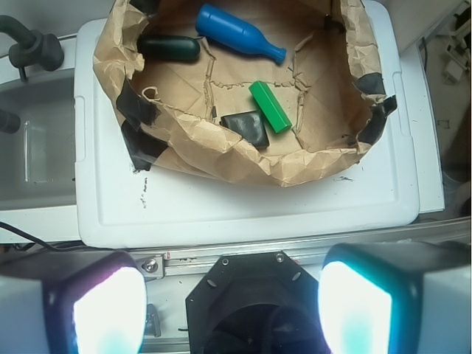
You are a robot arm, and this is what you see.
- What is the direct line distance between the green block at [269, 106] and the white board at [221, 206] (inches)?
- ~5.0 in
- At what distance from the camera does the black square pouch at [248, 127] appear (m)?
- ~0.268 m
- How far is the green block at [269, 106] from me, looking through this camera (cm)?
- ~26.8 cm
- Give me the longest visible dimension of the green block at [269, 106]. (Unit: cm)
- ~6.4 cm
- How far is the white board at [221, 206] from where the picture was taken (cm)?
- ~28.8 cm
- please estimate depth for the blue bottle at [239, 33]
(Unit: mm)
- ~275 mm
